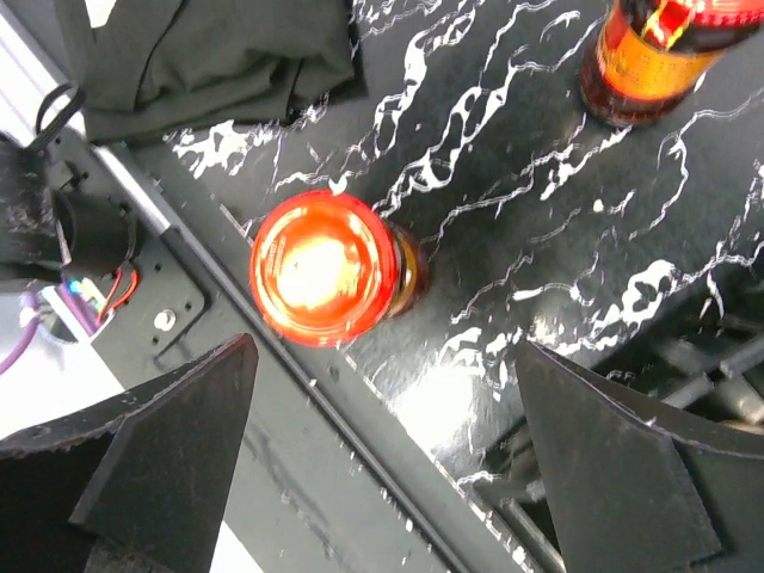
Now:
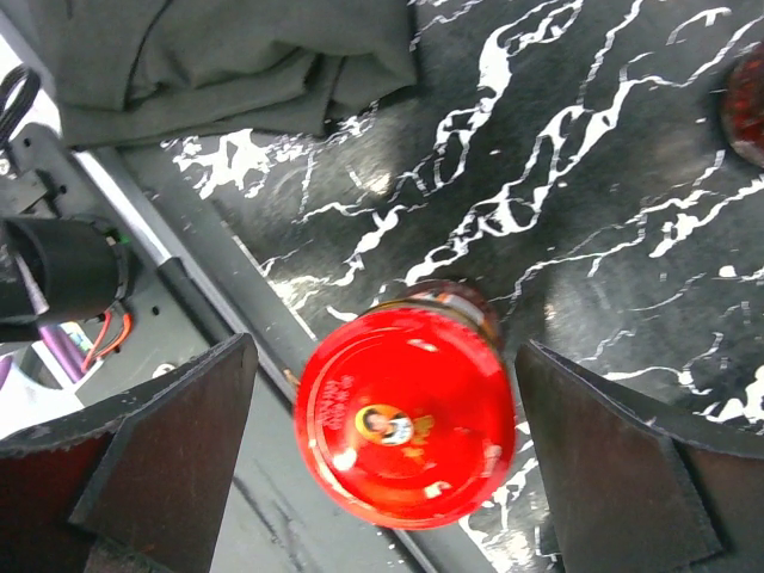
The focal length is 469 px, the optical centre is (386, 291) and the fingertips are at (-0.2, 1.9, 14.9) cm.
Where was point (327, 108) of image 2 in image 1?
[289, 99]
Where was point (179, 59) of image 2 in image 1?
[177, 68]
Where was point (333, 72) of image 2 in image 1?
[294, 72]
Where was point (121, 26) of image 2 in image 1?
[133, 46]
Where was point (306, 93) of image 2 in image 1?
[272, 88]
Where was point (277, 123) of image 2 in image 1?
[251, 113]
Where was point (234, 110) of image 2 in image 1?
[219, 104]
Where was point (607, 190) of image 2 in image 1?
[503, 149]
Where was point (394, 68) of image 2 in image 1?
[337, 65]
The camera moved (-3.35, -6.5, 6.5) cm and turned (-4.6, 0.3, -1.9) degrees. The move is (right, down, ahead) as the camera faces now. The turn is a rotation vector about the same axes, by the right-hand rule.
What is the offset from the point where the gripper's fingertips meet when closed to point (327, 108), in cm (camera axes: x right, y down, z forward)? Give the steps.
In image 1: (289, 99)
Lens distortion: small
Without the rotation = (289, 99) rotated by (4.6, -0.3, 1.9) degrees = (290, 50)
Parallax in y = 50 - 108 = -58 px
Pixels from centre = 50 - 291 = -241 px
Depth = (focal length · move down - pixels from centre · move ahead) / parallax = (469 · (-6.5) - (-241) · 6.5) / (-58) = (-3048.5 - (-1566.5)) / (-58) = -1482 / (-58) = 25.6 cm
Right of the camera = (x - centre x) · depth / focal length = (327 - 386) · 25.6 / 469 = -3.2 cm
Down from the camera = (y - centre y) · depth / focal length = (108 - 291) · 25.6 / 469 = -10.0 cm
From the fingertips = (right, down, depth) - fingertips = (-3.2, -10.0, 25.6) - (-0.2, 1.9, 14.9) = (-3.0, -11.9, 10.7) cm
Between the fingers? no
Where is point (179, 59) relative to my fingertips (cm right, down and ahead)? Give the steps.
In image 1: (177, 68)
Lens distortion: small
Without the rotation = (177, 68) rotated by (4.6, -0.3, 1.9) degrees = (173, 12)
Parallax in y = 12 - 59 = -47 px
Pixels from centre = 12 - 291 = -279 px
Depth = (focal length · move down - pixels from centre · move ahead) / parallax = (469 · (-6.5) - (-279) · 6.5) / (-47) = (-3048.5 - (-1813.5)) / (-47) = -1235 / (-47) = 26.3 cm
Right of the camera ≈ -11.8 cm
Down from the camera ≈ -13.2 cm
From the fingertips = (right, down, depth) - fingertips = (-11.8, -13.2, 26.3) - (-0.2, 1.9, 14.9) = (-11.6, -15.1, 11.4) cm
Between the fingers? no
